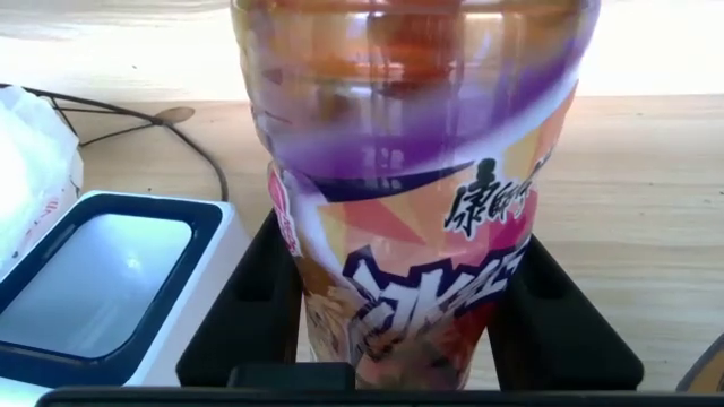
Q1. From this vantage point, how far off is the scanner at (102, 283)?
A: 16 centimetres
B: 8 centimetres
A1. A

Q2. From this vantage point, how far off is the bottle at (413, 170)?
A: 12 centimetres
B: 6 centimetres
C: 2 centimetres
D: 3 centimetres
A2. B

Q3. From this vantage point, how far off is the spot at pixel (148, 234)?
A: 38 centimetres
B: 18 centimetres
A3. B

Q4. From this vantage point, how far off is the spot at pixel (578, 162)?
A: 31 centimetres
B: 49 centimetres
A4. A

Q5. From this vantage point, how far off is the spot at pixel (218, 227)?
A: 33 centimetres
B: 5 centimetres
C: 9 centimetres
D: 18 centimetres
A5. D

